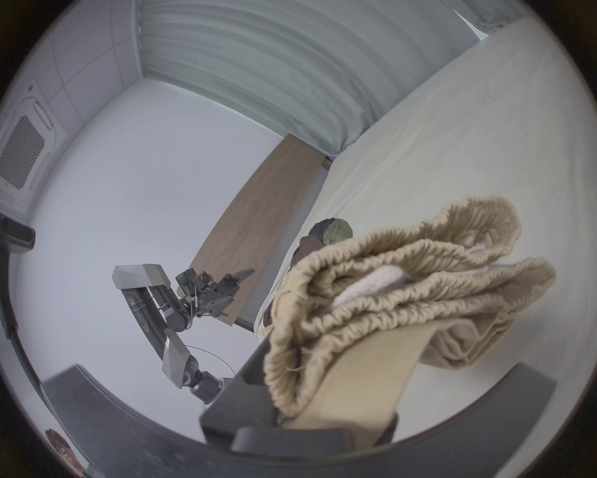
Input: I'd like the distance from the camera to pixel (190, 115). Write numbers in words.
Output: one hundred three centimetres
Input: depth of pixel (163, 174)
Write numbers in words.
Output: eighty-nine centimetres
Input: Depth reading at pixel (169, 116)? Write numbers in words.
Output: ninety-six centimetres
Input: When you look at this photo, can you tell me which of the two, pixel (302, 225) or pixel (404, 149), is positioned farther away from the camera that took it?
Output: pixel (302, 225)
